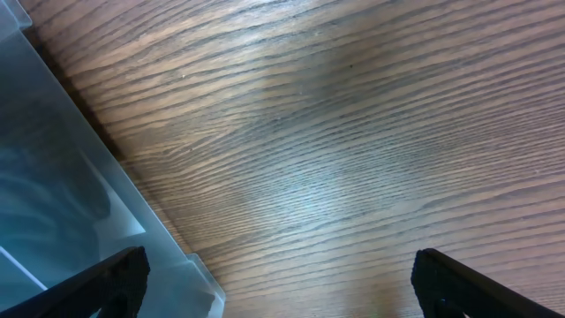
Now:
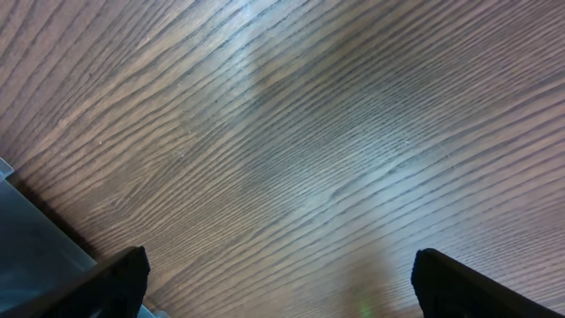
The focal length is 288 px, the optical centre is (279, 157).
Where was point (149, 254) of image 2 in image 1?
[183, 219]
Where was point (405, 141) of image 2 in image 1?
[534, 168]
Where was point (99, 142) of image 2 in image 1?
[182, 75]
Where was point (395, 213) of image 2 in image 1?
[480, 240]
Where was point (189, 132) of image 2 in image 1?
[300, 93]
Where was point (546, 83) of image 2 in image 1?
out of view
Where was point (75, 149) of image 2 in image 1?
[147, 75]
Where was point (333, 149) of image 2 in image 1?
[453, 156]
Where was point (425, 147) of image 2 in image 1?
[552, 181]
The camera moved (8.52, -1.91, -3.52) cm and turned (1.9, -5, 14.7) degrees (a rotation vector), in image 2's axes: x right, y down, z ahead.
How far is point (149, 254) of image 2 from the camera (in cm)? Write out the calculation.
In image 1: (183, 219)
Lens distortion: small
With the camera's turn undone = (183, 219) rotated by (-1.9, 5, -14.7) degrees = (229, 246)
Disparity in x = 229 - 149 = 80 px
Pixels from centre = 229 - 279 = -50 px
Depth = (focal length · move right - pixels from centre · move ahead) / disparity = (288 · 8.52 - (-50) · (-3.52)) / 80 = (2453.76 - 176) / 80 = 2277.76 / 80 = 28.5 cm
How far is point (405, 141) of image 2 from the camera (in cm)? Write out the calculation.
In image 1: (534, 168)
Lens distortion: small
With the camera's turn undone = (534, 168) rotated by (-1.9, 5, -14.7) degrees = (577, 105)
Disparity in x = 577 - 405 = 172 px
Pixels from centre = 577 - 279 = 298 px
Depth = (focal length · move right - pixels from centre · move ahead) / disparity = (288 · 8.52 - 298 · (-3.52)) / 172 = (2453.76 - (-1048.96)) / 172 = 3502.72 / 172 = 20.4 cm
